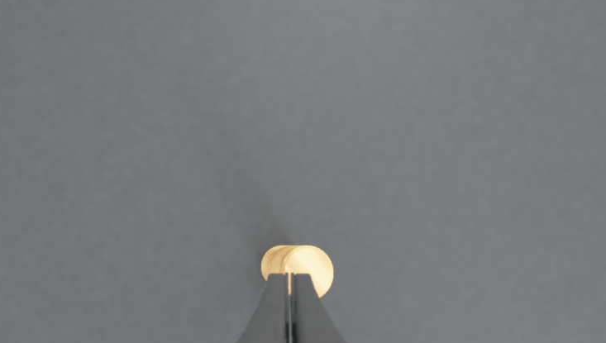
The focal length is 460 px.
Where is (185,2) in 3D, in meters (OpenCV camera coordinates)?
(-0.063, -0.091, 0.246)

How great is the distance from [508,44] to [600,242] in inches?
5.11

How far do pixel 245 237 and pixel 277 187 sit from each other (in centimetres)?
3.1

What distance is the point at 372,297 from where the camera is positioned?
0.797ft

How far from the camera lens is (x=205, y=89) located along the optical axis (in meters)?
0.241

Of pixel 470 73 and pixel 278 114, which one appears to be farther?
pixel 470 73

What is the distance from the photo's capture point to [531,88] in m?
0.284

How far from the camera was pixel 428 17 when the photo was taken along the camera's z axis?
0.277 metres

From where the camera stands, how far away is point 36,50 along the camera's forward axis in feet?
0.742

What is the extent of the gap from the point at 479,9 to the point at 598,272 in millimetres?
171

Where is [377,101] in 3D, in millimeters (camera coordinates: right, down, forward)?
(42, -40, 261)

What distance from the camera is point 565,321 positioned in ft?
0.867

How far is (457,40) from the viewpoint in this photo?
278 millimetres

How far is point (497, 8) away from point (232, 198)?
0.660 ft

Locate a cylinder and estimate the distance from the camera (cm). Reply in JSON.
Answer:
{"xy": [299, 264], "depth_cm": 17.6}

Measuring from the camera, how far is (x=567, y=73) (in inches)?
11.47
